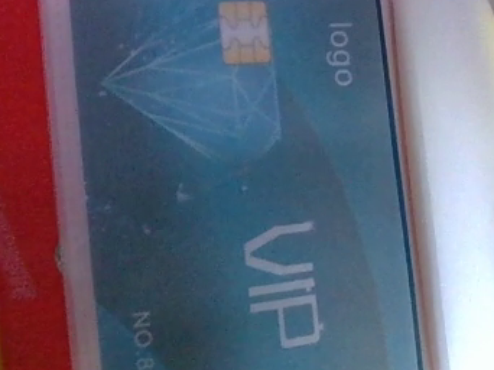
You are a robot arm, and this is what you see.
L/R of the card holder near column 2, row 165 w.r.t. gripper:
left
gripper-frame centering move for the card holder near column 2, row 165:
1.8 inches left; 1.0 inches up
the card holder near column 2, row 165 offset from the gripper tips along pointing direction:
0.3 inches
